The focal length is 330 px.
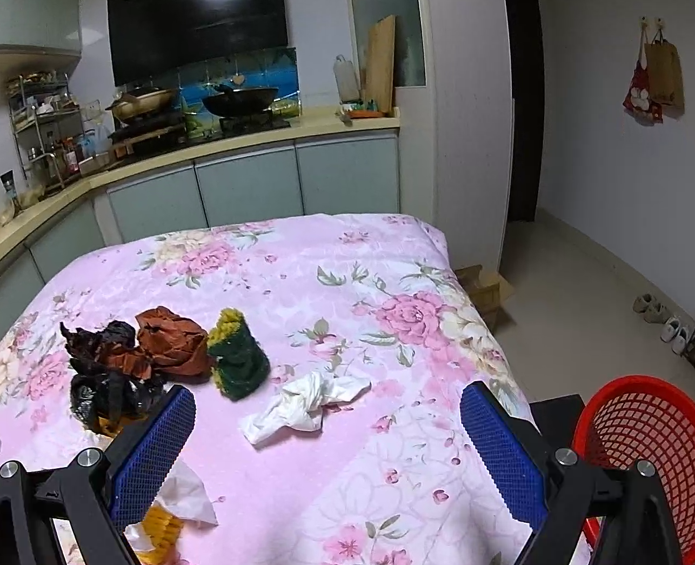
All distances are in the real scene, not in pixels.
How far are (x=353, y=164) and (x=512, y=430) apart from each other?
1192mm

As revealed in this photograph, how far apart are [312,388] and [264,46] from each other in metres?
1.572

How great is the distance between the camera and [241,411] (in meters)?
0.230

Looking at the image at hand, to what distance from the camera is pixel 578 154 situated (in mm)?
1666

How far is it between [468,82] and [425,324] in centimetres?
89.3

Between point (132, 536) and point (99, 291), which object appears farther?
point (99, 291)

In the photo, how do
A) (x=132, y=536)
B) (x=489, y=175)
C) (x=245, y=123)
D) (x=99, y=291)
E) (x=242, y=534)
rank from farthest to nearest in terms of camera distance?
(x=245, y=123)
(x=489, y=175)
(x=99, y=291)
(x=242, y=534)
(x=132, y=536)

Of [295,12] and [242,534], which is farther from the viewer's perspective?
[295,12]

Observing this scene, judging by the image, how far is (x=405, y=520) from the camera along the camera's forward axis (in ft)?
0.499

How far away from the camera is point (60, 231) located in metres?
0.746

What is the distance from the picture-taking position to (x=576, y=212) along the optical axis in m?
1.836

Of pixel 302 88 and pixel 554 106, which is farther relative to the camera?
pixel 554 106

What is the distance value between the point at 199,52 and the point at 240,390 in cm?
157.2

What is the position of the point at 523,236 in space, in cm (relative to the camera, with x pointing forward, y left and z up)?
(197.2, -116.9, 31.1)

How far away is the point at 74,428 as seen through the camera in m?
0.199

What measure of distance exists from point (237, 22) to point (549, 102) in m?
1.977

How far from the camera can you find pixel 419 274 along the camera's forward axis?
1.221 feet

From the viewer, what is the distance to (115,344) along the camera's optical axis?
0.224 meters

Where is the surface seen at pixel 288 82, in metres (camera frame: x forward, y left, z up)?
(1.419, 0.278, 0.992)

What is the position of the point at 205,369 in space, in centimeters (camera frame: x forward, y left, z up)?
(25.2, 11.7, -7.1)

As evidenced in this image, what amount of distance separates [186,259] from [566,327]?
1.447 metres

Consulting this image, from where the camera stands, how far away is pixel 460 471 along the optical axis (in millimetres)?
174

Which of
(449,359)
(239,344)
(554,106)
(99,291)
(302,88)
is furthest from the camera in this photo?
(554,106)
